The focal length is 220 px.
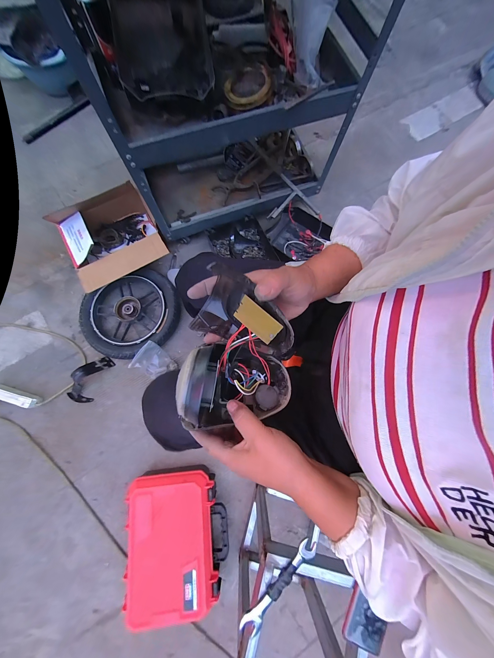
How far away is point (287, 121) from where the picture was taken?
0.597m

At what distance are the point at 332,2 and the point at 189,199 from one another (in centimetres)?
66.0

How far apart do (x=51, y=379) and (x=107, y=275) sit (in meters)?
0.453

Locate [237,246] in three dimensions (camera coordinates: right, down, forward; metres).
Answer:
(-0.038, -0.337, 0.901)

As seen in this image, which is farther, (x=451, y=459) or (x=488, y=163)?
(x=488, y=163)

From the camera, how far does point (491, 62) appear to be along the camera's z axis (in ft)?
4.032

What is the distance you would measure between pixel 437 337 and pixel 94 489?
1.035 meters

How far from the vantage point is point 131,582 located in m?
0.611

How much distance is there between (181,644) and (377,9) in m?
3.420

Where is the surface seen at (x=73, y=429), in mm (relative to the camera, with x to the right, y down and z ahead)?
(-616, 357, 782)

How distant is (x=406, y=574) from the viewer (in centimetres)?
20.3

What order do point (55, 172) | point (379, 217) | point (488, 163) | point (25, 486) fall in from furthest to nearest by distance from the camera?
point (55, 172)
point (25, 486)
point (379, 217)
point (488, 163)

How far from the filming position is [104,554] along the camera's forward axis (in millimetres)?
709

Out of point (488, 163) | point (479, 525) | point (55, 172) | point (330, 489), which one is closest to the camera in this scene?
point (479, 525)

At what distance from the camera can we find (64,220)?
0.809m

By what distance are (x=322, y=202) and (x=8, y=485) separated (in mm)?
1611

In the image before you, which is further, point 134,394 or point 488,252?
point 134,394

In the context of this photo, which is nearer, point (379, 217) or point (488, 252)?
point (488, 252)

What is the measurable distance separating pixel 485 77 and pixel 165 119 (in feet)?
6.372

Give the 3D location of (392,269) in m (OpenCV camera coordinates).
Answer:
(0.138, -0.056, 0.208)

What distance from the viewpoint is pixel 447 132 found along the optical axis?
117.8cm

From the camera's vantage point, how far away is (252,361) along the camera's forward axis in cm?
32.4

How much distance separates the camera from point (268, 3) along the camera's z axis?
0.484 meters
